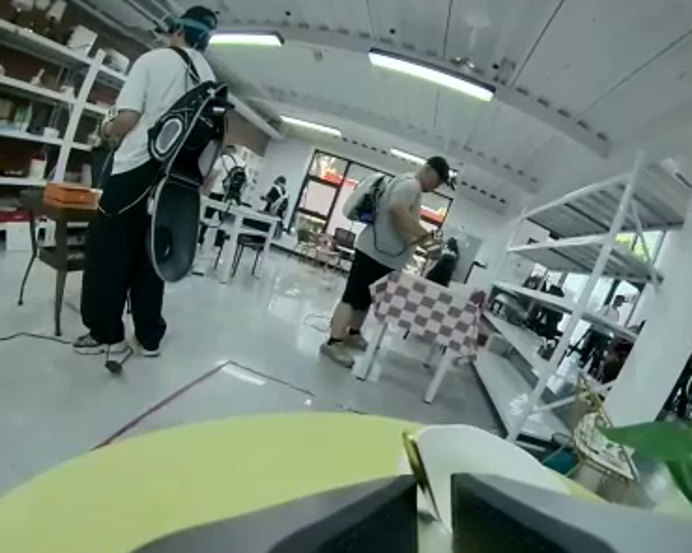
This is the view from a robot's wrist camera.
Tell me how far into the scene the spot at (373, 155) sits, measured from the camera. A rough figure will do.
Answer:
It's roughly 467cm from the lens.
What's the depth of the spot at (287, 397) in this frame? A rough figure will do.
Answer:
Its depth is about 145cm.
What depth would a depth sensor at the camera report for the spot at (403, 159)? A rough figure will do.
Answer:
454cm from the camera.
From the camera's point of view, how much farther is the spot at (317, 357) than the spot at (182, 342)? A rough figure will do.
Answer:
Around 34cm deeper.
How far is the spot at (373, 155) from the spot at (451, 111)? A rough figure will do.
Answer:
Somewhere around 171cm.
